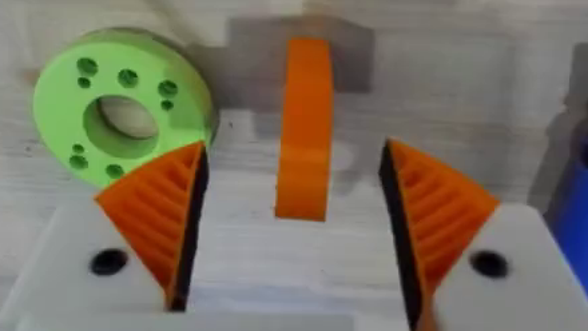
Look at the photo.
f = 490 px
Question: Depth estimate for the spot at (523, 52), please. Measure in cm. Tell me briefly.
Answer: Roughly 23.9 centimetres from the viewpoint.

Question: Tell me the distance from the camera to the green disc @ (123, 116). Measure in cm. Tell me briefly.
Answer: That's 26.1 centimetres.

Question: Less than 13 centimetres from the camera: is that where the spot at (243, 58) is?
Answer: No.

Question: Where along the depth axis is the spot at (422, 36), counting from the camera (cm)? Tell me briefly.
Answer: Estimated at 23.5 centimetres.

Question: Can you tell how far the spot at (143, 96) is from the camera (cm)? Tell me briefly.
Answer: I'd estimate 23.3 centimetres.

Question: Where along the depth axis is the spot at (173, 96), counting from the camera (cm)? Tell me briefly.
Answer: Roughly 23.4 centimetres from the viewpoint.

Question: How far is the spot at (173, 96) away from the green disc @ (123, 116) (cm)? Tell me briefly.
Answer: Best guess: 4.3 centimetres.

